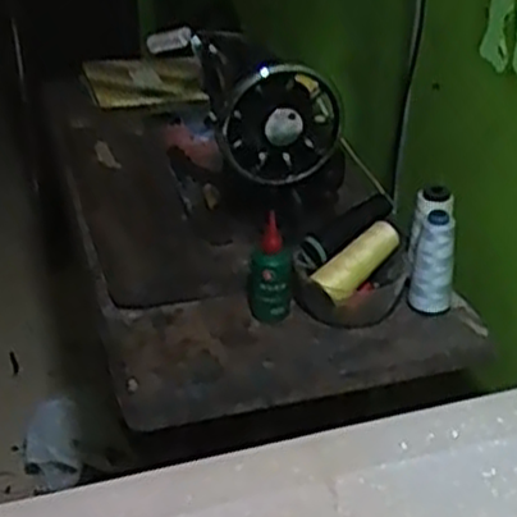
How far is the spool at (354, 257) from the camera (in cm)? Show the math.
Opposite edges: (324, 292), (397, 229)
True size: about 10.2 cm
Size in the image = sqrt((397 - 324)^2 + (292 - 229)^2) = 96 px
Focal length: about 920 px
Depth = focal length * true size / size in the image = 920 * 10.2 / 96 = 97.8 cm
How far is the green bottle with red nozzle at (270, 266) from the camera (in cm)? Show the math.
Opposite edges: (272, 210), (269, 323)
True size: about 11.7 cm
Size in the image = sqrt((272 - 269)^2 + (323 - 210)^2) = 113 px
Depth = focal length * true size / size in the image = 920 * 11.7 / 113 = 95.3 cm
